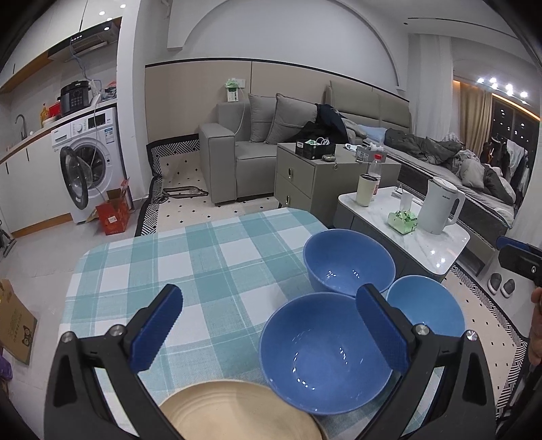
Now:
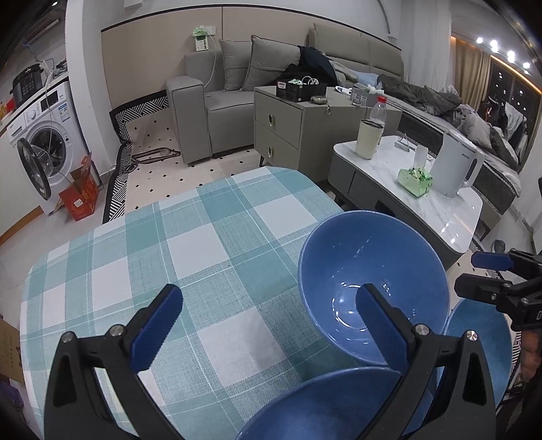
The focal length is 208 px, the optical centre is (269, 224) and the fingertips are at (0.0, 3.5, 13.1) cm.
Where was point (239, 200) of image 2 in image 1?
[259, 228]
